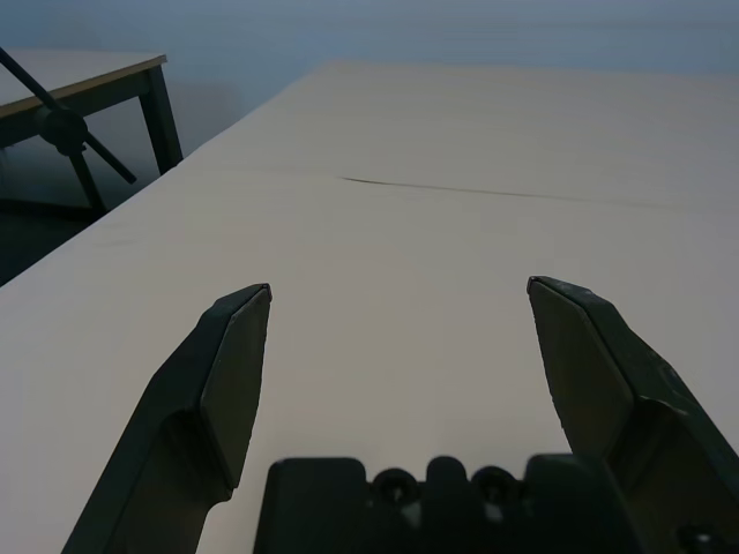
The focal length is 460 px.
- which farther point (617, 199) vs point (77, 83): Point (77, 83)
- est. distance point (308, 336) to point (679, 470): 20.7 cm
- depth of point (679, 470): 7.1 cm
